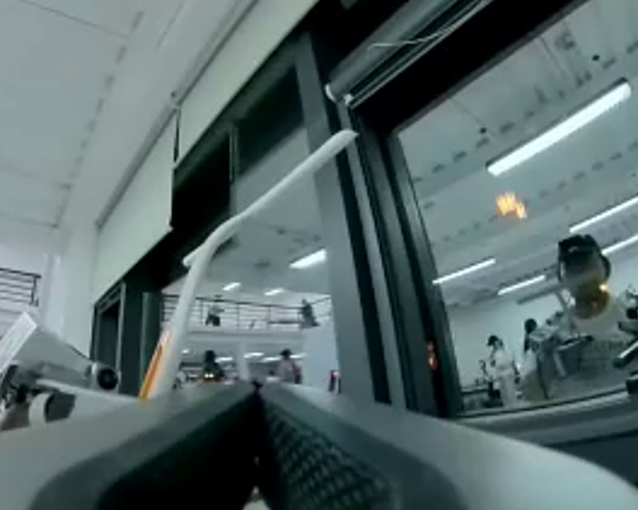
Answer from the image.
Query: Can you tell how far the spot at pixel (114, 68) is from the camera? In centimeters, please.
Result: I'd estimate 167.1 cm.
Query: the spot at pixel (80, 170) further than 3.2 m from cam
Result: No.
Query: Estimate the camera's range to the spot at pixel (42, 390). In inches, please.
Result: Roughly 7.2 in from the viewpoint.
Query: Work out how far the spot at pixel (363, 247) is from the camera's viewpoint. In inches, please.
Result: Roughly 28.4 in from the viewpoint.
